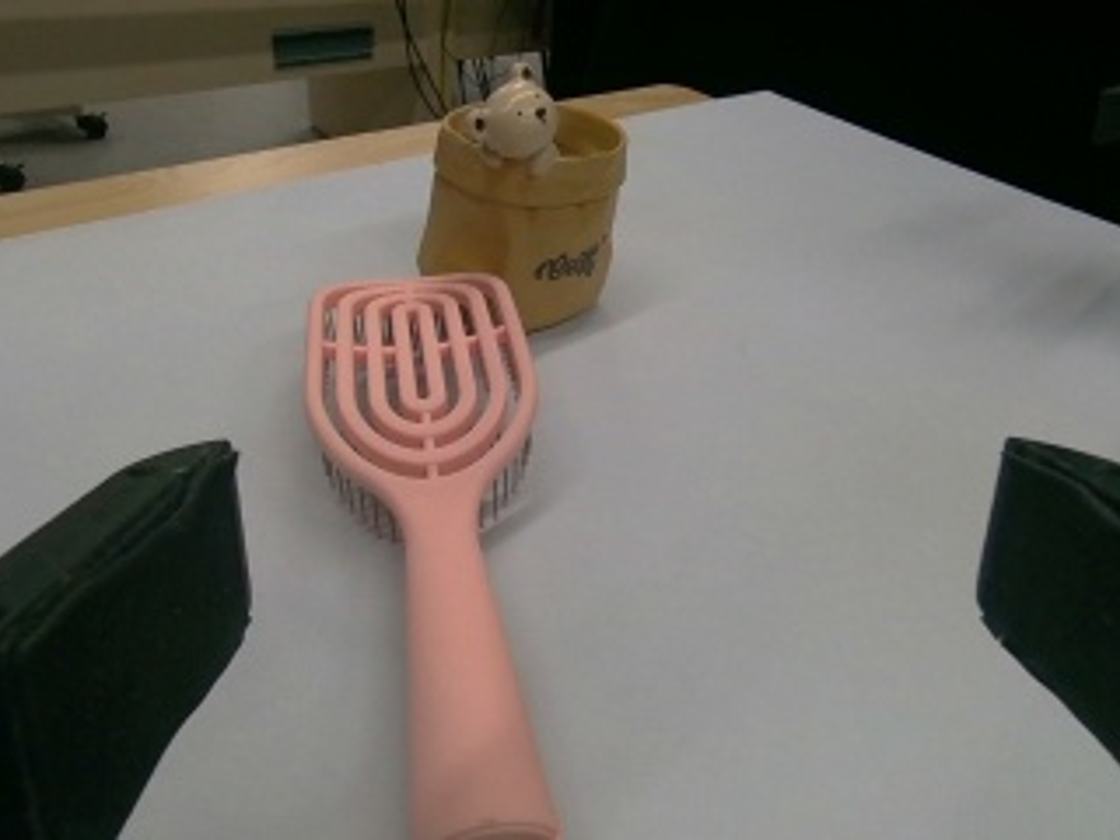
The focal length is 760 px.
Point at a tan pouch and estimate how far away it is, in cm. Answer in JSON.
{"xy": [519, 225], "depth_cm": 29.3}
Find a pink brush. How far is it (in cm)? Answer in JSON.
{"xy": [421, 376], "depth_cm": 25.2}
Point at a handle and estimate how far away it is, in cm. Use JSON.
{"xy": [484, 796], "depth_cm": 14.4}
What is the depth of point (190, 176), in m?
0.452
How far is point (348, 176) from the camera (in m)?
0.435
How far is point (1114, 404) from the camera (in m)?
0.342
